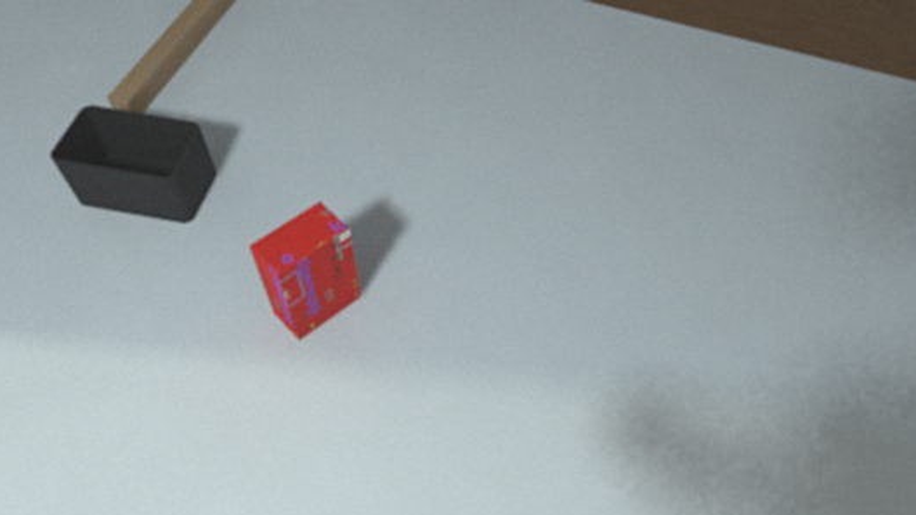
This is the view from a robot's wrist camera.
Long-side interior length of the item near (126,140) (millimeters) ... 75 mm
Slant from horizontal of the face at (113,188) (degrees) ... 90 degrees
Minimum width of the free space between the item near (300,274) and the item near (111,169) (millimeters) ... 92 mm
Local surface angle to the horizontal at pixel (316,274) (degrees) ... 90 degrees
